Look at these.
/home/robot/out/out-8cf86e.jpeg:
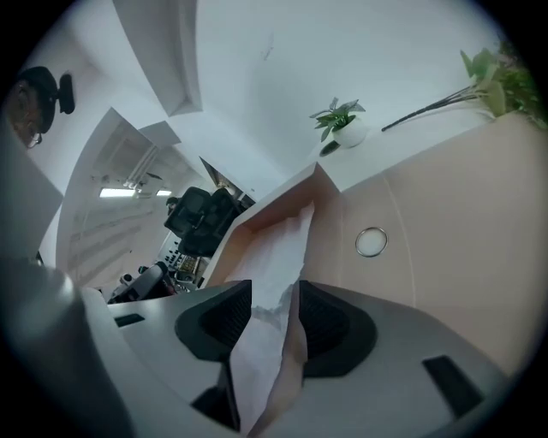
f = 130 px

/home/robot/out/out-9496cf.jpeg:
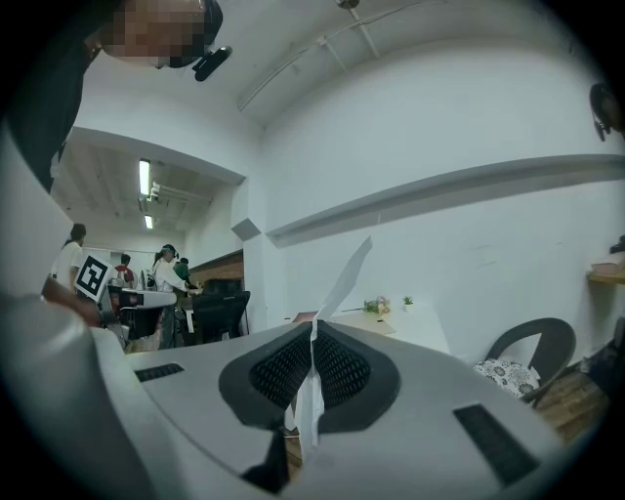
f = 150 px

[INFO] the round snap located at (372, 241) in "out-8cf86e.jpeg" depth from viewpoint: 99 mm
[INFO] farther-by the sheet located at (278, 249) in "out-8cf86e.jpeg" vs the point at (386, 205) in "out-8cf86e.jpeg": 70 mm
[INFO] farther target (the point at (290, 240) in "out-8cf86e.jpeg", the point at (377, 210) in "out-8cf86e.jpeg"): the point at (290, 240) in "out-8cf86e.jpeg"
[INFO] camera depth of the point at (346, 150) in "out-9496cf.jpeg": 969 mm
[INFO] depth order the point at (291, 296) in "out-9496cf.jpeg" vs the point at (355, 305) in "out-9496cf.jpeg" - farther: the point at (291, 296) in "out-9496cf.jpeg"
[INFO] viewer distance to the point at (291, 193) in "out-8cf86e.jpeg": 172 mm
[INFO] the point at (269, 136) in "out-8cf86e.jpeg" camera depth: 524 mm
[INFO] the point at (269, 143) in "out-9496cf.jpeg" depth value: 1621 mm
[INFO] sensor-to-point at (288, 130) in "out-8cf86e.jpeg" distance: 426 mm
